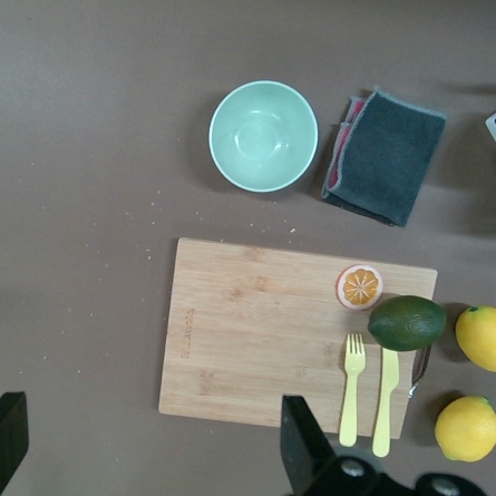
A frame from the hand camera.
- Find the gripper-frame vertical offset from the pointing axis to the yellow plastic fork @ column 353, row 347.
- 10.9 cm down
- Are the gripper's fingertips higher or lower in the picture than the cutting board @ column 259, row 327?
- lower
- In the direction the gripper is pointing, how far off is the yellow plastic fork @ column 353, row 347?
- 36.8 cm
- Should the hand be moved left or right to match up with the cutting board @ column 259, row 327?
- right
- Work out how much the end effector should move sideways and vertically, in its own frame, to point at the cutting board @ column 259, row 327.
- 10.7 cm to the right; 8.5 cm down
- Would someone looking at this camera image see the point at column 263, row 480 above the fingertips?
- no
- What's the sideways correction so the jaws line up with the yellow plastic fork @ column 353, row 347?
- 22.6 cm to the right
